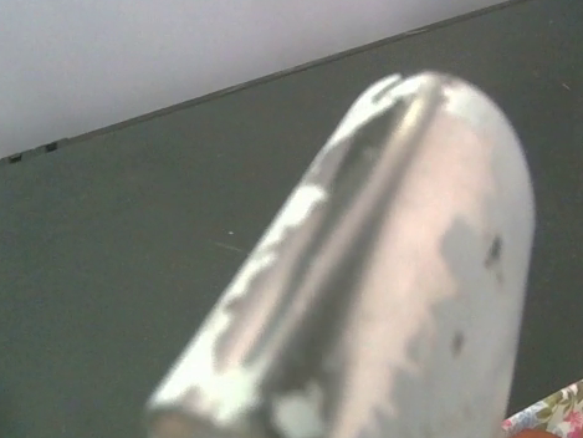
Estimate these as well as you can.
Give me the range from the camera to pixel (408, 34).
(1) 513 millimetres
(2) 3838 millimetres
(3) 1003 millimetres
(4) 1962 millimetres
(1)
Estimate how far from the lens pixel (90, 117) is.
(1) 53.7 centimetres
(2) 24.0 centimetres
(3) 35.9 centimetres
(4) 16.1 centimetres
(1)
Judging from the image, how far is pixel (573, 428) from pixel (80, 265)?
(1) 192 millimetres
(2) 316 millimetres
(2)
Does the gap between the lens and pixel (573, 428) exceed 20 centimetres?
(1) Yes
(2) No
(1)
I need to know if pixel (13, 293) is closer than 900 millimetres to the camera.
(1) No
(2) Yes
(2)
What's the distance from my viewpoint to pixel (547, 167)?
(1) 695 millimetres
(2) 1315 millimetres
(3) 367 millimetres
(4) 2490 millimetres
(3)
